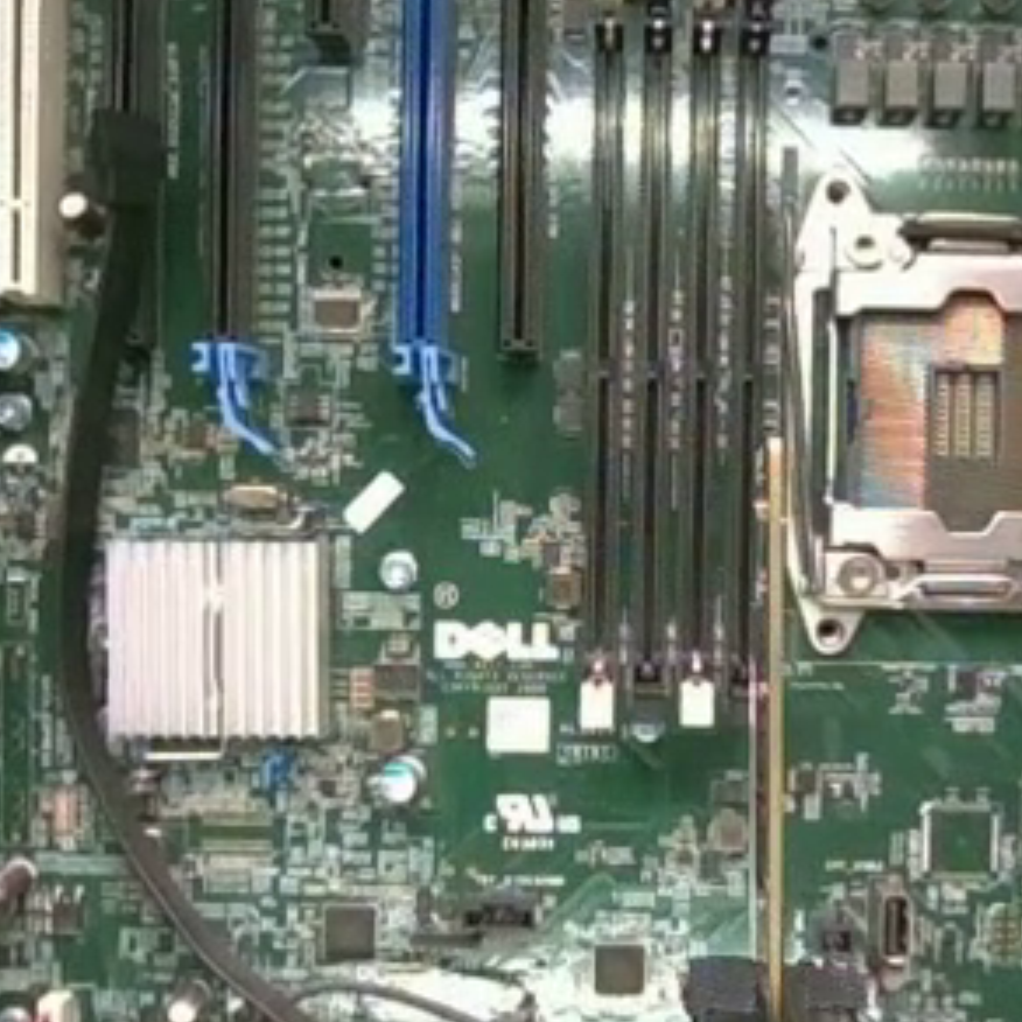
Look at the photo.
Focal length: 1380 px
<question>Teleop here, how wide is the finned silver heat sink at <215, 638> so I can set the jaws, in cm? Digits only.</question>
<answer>4.7</answer>
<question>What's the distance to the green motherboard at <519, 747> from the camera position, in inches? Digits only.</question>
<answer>11.8</answer>
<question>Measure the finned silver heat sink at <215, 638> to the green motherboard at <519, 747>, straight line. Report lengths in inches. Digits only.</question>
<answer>2.7</answer>
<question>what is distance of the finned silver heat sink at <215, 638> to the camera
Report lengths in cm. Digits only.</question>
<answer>29.2</answer>
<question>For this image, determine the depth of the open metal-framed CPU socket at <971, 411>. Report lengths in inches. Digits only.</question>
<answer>11.7</answer>
